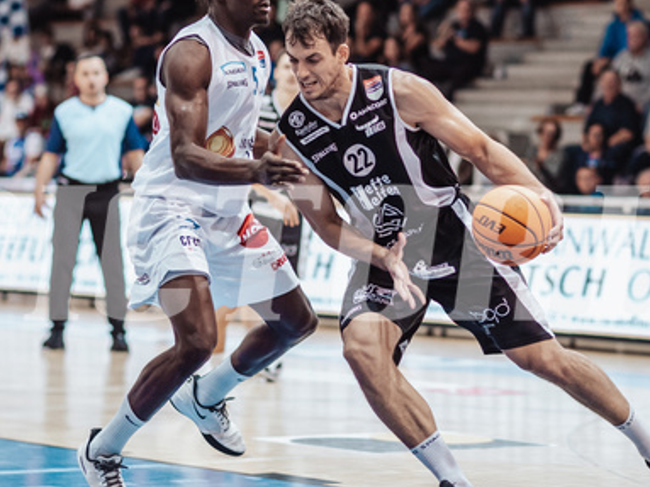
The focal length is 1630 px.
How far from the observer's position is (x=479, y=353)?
1413 centimetres

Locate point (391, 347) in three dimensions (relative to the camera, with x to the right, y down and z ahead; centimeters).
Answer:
(24, 38, 593)

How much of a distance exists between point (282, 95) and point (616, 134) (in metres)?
6.69

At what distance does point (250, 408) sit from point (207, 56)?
417 cm

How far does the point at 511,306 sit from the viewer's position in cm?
599

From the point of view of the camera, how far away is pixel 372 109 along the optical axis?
19.5ft

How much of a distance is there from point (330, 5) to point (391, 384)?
137cm

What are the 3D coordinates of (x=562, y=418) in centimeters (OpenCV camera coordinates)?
(146, 108, 995)

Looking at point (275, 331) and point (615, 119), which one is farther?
point (615, 119)

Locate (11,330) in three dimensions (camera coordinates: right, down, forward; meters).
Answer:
(-2.95, 0.81, 15.41)

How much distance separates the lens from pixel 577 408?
10496mm

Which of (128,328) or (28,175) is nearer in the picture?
(128,328)

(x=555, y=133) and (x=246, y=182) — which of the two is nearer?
(x=246, y=182)

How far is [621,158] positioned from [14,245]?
23.5ft

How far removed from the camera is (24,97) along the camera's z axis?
911 inches

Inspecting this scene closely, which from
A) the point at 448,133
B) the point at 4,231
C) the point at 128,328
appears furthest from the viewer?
the point at 4,231

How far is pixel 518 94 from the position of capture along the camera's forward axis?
19693 millimetres

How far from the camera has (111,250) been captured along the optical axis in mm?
12896

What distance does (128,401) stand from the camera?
6259 millimetres

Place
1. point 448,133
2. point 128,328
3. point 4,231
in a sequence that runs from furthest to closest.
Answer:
point 4,231 → point 128,328 → point 448,133

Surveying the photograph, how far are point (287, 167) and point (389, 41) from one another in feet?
42.2

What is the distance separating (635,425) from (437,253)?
3.27 ft

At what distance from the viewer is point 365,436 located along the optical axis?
8.92m
